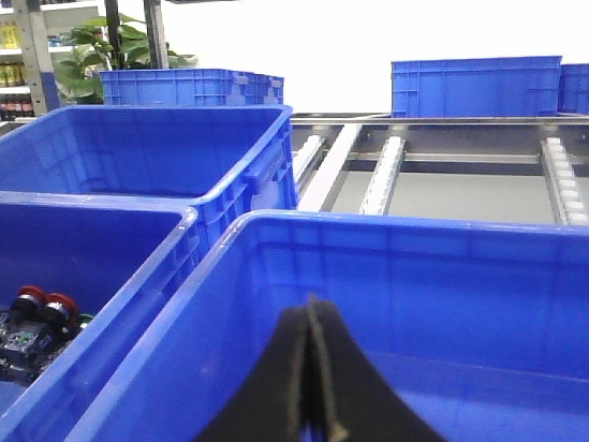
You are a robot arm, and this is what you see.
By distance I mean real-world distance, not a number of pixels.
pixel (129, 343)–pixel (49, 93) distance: 1428 millimeters
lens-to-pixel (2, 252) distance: 637 millimeters
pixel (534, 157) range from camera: 1054 millimeters
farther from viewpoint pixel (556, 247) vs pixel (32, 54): pixel (32, 54)
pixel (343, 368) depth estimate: 86 millimeters
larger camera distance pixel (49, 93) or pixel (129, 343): pixel (49, 93)
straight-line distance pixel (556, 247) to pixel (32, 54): 1556 millimeters
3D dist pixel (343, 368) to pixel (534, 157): 1087 millimeters
